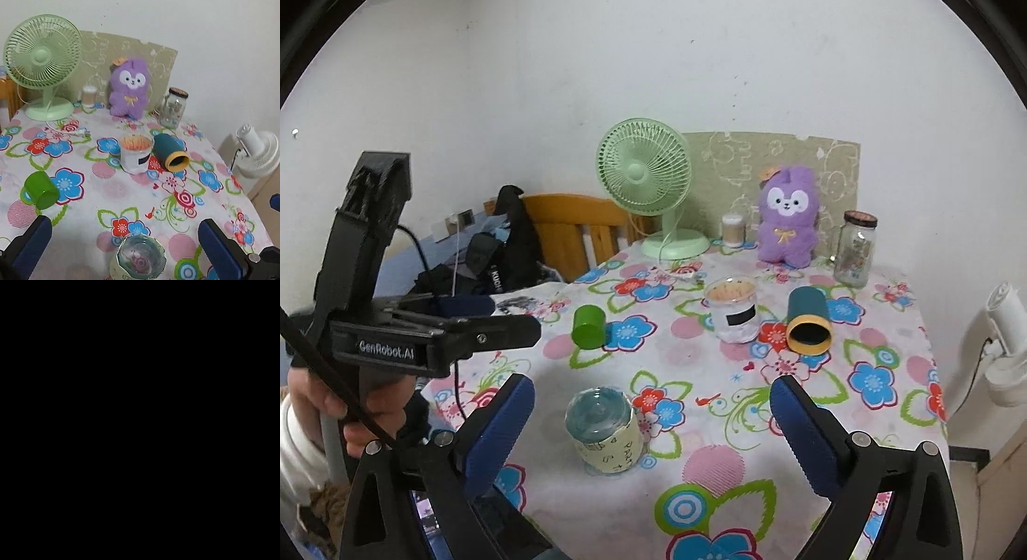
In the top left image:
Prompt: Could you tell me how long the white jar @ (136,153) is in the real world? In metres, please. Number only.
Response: 0.096

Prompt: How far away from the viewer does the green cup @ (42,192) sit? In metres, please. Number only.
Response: 0.264

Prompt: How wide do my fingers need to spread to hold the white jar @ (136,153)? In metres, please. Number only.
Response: 0.064

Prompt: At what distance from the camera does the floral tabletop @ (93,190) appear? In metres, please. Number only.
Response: 0.349

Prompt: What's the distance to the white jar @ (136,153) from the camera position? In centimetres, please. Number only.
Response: 35.8

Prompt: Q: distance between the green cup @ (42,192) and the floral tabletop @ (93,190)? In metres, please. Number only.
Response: 0.111

